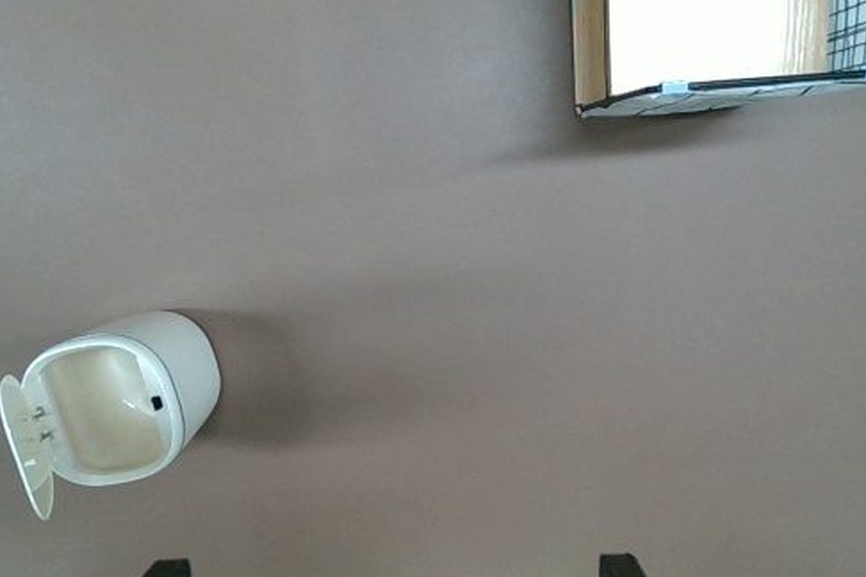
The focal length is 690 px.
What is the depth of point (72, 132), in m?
0.664
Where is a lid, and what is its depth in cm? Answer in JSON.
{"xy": [29, 428], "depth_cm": 56.2}
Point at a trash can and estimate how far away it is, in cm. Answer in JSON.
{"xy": [111, 401], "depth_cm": 60.9}
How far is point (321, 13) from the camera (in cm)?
63.6
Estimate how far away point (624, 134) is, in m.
0.657
